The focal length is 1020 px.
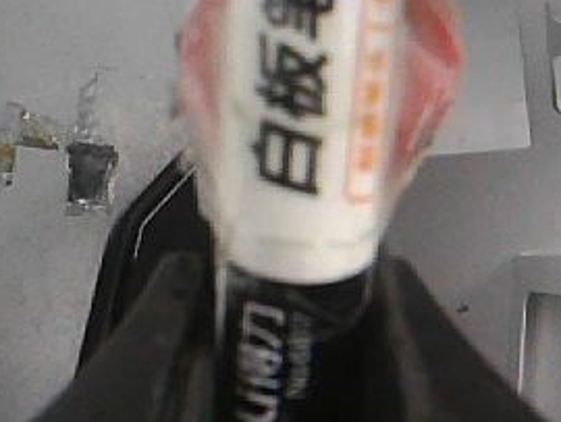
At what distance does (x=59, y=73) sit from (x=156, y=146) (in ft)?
0.41

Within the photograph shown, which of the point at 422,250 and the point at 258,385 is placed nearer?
the point at 258,385

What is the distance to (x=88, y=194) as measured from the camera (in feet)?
3.36

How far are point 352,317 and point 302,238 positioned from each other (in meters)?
0.01

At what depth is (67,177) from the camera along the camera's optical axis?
40.18 inches

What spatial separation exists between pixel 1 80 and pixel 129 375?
3.215ft

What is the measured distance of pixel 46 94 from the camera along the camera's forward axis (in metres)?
1.03

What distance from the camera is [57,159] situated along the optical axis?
40.18 inches

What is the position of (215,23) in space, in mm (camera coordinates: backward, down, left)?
(-89, -16, 6)

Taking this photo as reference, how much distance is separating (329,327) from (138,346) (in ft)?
0.06

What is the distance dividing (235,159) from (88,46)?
3.255 ft

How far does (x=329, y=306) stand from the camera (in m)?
0.10

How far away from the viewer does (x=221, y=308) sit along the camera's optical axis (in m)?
0.10

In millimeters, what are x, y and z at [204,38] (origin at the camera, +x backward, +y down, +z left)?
(-91, -16, 7)

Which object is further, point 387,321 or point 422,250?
point 422,250

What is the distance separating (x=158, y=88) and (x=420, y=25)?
0.99 meters

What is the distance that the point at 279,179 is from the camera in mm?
90

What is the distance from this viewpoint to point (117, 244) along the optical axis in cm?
99.7

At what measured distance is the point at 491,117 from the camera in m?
1.19

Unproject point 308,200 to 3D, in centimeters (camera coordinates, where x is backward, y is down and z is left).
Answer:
(-9.1, -0.1, -0.2)
